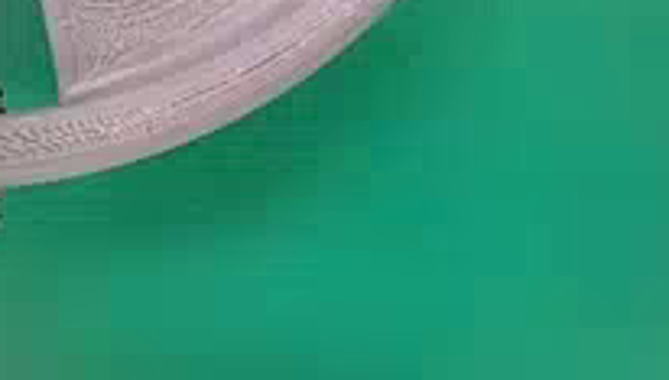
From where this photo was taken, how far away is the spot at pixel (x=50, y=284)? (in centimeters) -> 27.2 centimeters.
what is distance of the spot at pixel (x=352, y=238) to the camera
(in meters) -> 0.309 meters.
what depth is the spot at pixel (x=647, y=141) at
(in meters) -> 0.351 meters.
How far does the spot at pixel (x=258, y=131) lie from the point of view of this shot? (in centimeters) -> 29.2 centimeters.
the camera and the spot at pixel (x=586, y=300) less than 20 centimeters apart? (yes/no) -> No.
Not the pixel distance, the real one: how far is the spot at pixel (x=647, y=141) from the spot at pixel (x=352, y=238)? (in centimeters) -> 15.7 centimeters.
